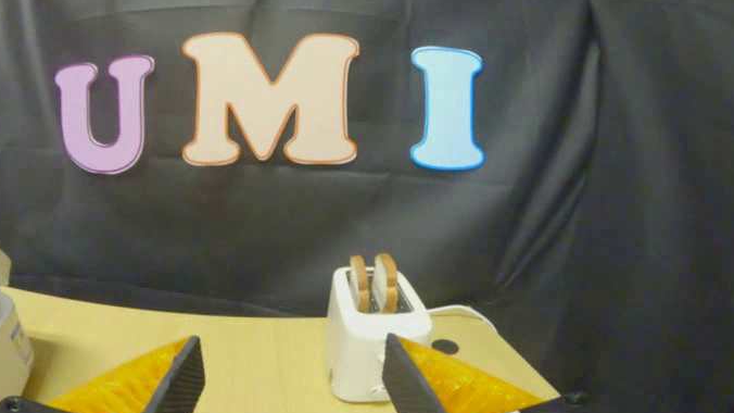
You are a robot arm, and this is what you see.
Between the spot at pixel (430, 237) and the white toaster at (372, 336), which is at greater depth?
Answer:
spot at pixel (430, 237)
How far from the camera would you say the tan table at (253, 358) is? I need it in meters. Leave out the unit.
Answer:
0.525
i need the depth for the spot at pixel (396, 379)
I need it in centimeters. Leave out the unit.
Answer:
12.6
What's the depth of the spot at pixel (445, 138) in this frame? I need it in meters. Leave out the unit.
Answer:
0.770
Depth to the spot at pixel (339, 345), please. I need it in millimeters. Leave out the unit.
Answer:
454
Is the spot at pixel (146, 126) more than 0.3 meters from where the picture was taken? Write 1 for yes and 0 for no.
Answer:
1
